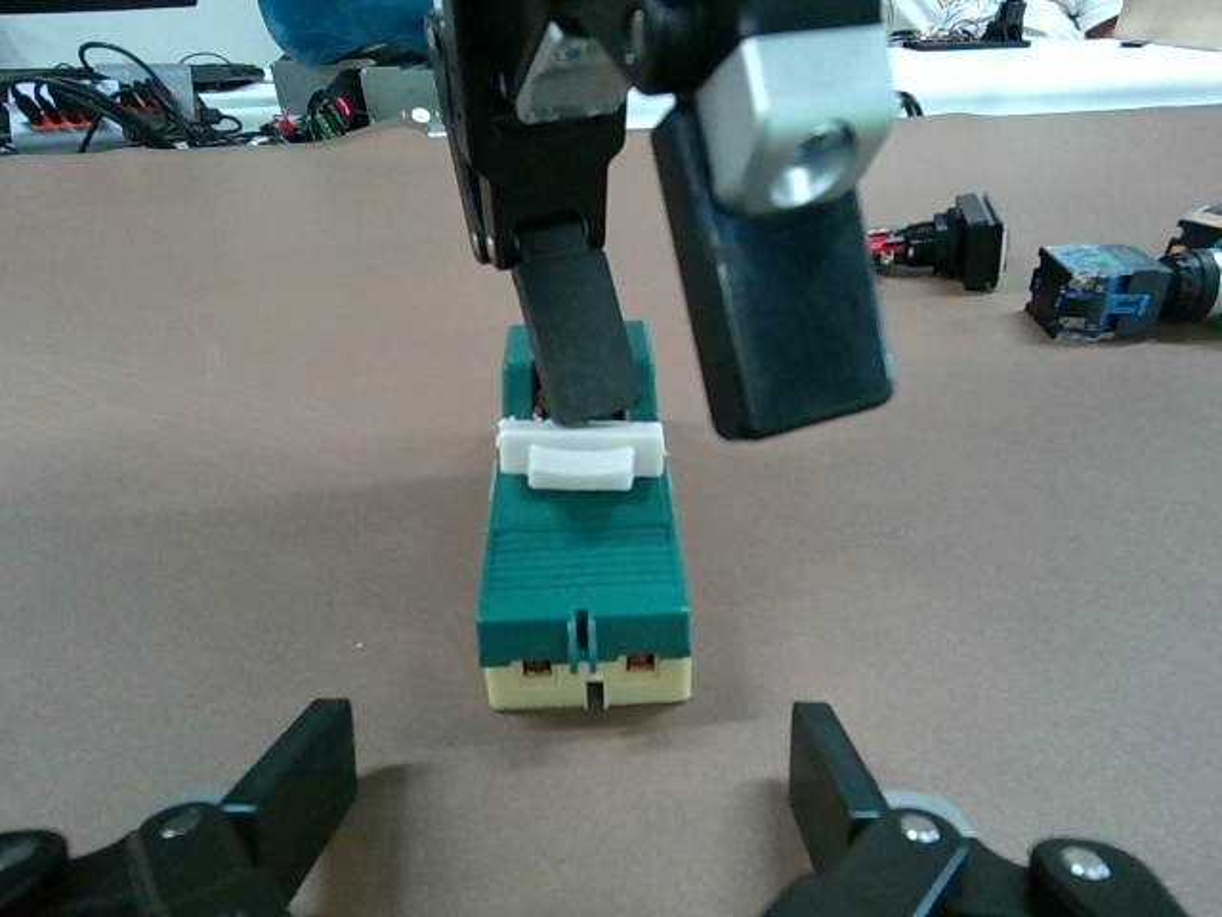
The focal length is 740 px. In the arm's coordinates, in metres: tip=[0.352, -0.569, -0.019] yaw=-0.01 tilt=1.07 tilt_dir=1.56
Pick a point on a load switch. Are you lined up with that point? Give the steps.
Load switch: pixel (583, 554)
Going straight down, the gripper lands at: (570, 746)
Error right in the image ≈ 0.004 m
Error up in the image ≈ 0.019 m
Image right, in the arm's axes = (cos(yaw), sin(yaw)) = (cos(-0.01), sin(-0.01)) = (1.000, -0.010)
Image up, in the arm's axes = (-sin(yaw), cos(yaw)) = (0.010, 1.000)
Move = error right × image right + error up × image up = 0.004 × (1.000, -0.010) + 0.019 × (0.010, 1.000) = (0.004, 0.019) m
Goal = tip + move = (0.352, -0.569) + (0.004, 0.019) = (0.356, -0.550) m
Distance to move = √(0.004² + 0.019²) = 0.019 m
Lined up (within 0.02 m)? 0.019 < 0.02, so yes
